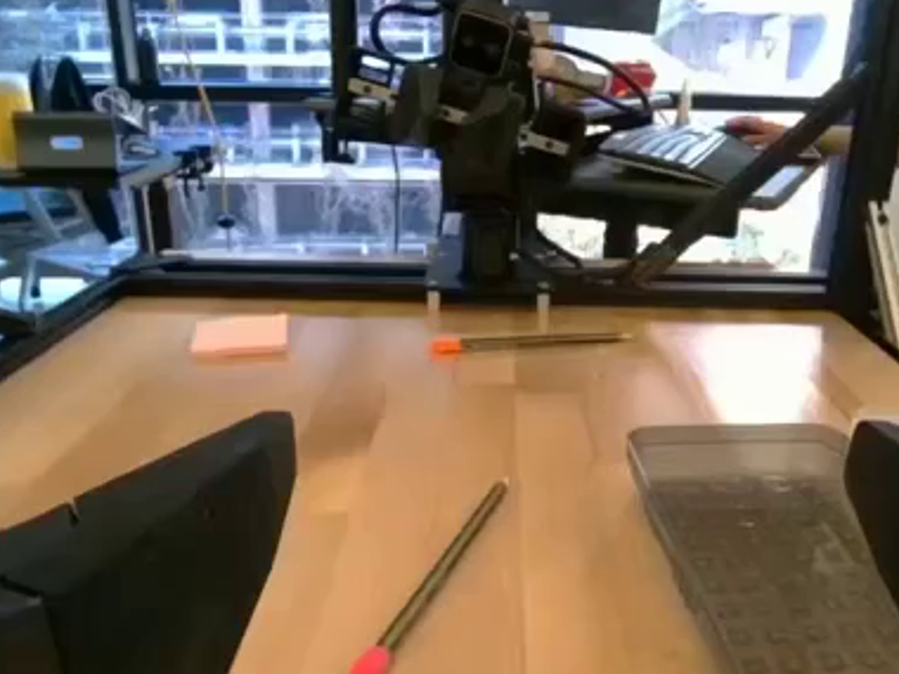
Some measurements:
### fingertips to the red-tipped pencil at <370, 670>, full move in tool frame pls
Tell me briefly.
That's 6.5 centimeters left, 18.2 centimeters down and 14.5 centimeters forward.

